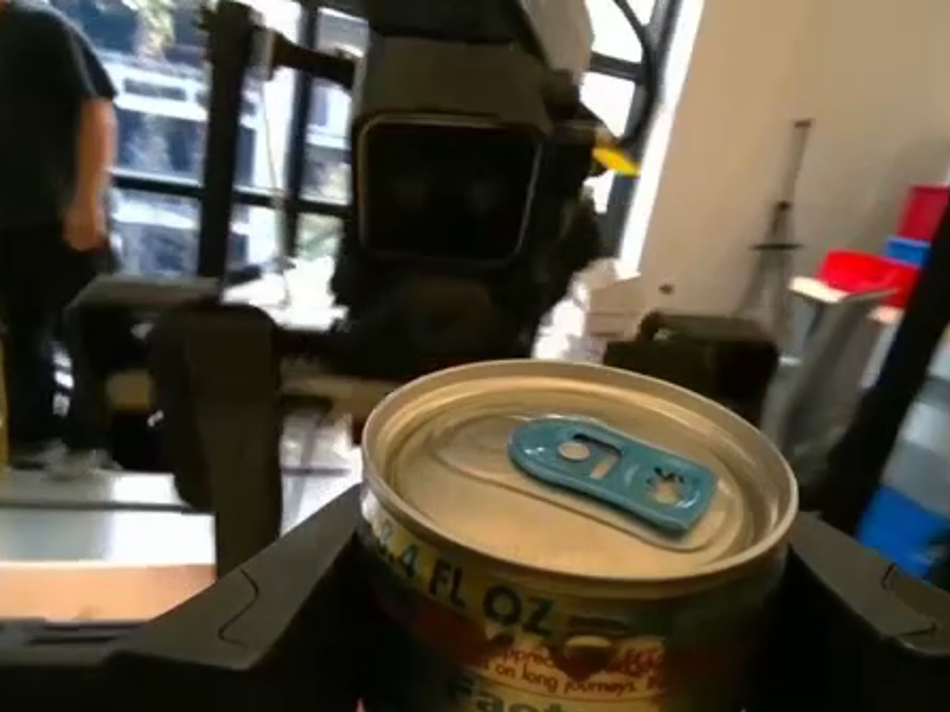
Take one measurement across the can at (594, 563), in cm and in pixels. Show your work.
True size: about 4.6 cm
Endpoints: (367, 563), (782, 563)
Size in pixels = 782 - 367 = 415 px
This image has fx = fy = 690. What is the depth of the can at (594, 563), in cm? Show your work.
Distance = focal length * true size / size in pixels = 690 * 4.6 / 415 = 7.6 cm
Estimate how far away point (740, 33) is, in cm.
308.2
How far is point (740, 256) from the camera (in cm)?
348.6
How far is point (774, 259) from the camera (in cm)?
350.6
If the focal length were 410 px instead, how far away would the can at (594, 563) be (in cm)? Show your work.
Distance = focal length * true size / size in pixels = 410 * 4.6 / 415 = 4.5 cm
